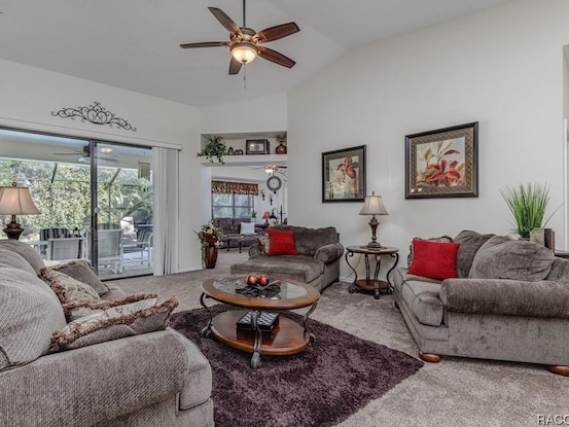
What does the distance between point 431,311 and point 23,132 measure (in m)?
5.53

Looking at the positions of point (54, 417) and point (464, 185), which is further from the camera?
point (464, 185)

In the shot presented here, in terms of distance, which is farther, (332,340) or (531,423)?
(332,340)

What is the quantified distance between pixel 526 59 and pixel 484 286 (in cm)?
259

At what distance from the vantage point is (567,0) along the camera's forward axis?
2945 mm

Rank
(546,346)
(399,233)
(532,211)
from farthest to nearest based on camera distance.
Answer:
(399,233), (532,211), (546,346)

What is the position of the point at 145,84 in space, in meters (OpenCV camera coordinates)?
(-2.25, -2.09, 4.98)

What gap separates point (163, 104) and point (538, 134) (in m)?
5.47

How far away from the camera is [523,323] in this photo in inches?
83.0

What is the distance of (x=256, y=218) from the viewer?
1128 cm

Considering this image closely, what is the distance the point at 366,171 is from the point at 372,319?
221cm

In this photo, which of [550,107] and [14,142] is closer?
[550,107]

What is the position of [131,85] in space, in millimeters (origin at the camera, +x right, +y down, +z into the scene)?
(-2487, -2070, 4984)

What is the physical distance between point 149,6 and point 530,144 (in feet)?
14.0

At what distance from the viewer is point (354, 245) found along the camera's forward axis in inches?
185

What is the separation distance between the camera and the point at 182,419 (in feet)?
4.14

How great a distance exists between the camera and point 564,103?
3.05 metres

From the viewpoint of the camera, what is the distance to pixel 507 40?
10.8 feet

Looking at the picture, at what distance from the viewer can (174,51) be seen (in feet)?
13.7

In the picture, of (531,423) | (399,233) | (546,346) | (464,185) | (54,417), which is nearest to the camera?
(54,417)

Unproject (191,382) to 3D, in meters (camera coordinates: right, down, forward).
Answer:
(-0.39, 0.71, 1.28)

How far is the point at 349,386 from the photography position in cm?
192

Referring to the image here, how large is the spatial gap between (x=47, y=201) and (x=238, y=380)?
435 centimetres
